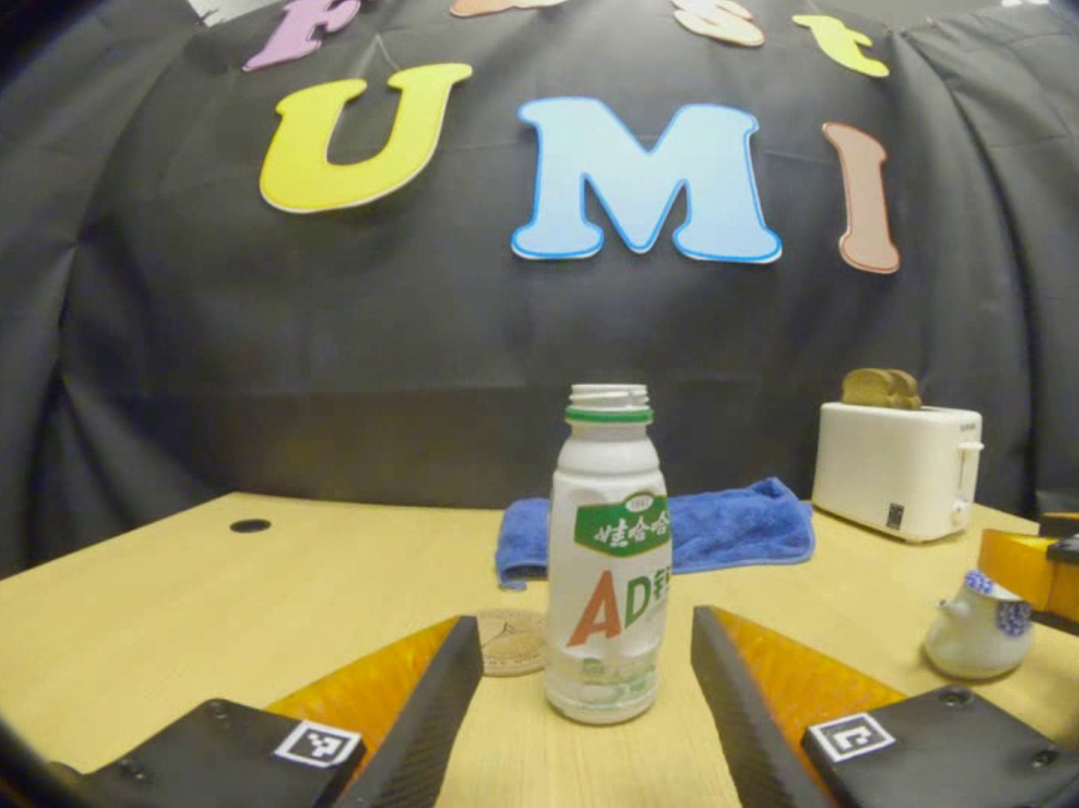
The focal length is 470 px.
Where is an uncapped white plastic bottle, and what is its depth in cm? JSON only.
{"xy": [607, 559], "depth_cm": 18.7}
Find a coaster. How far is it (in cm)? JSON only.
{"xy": [512, 642], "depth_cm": 28.9}
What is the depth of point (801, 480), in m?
0.627
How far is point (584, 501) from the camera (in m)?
0.189
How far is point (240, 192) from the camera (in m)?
0.529
